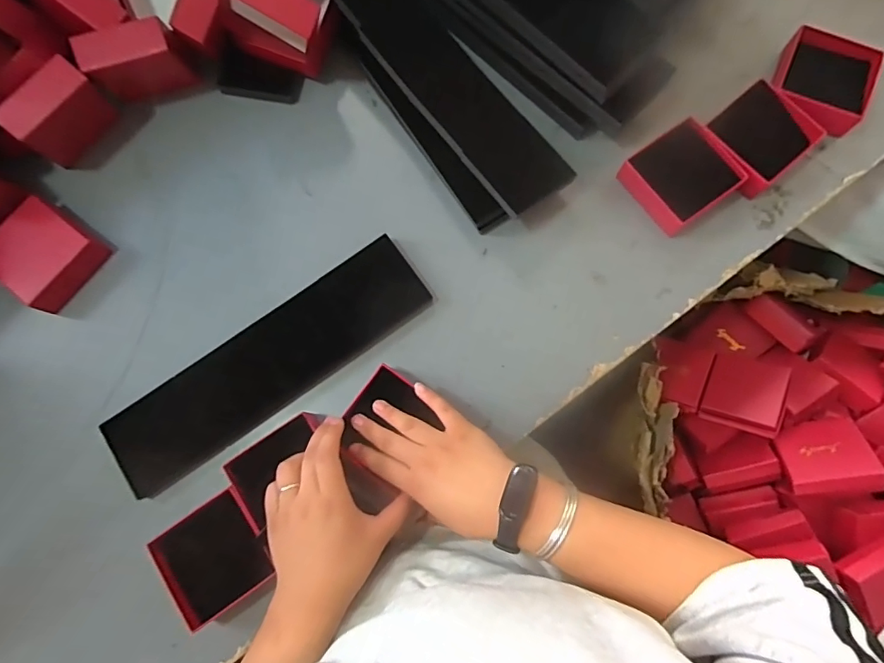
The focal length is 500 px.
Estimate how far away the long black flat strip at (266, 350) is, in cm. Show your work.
Edge pixels: (118, 467), (413, 268)
True size: about 35.0 cm
Size in pixels = sqrt((413 - 118)^2 + (467 - 268)^2) = 356 px
Depth = focal length * true size / size in pixels = 500 * 35.0 / 356 = 49.2 cm
